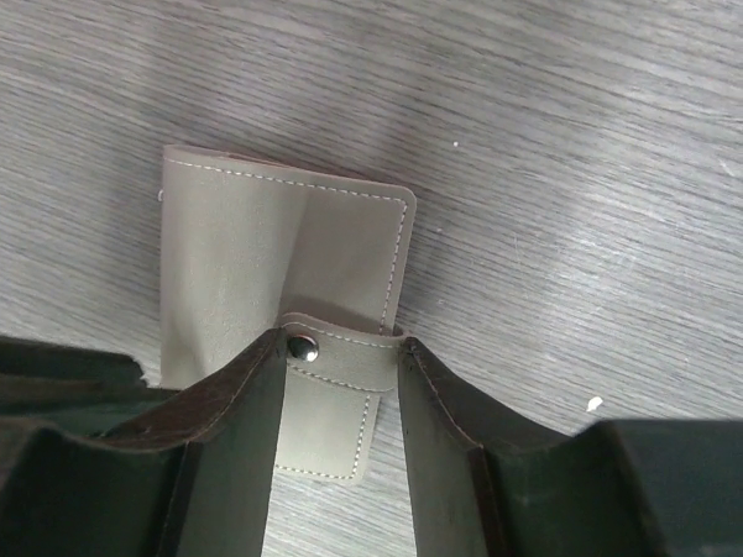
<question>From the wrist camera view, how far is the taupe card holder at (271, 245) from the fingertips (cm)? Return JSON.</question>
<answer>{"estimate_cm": 4}</answer>
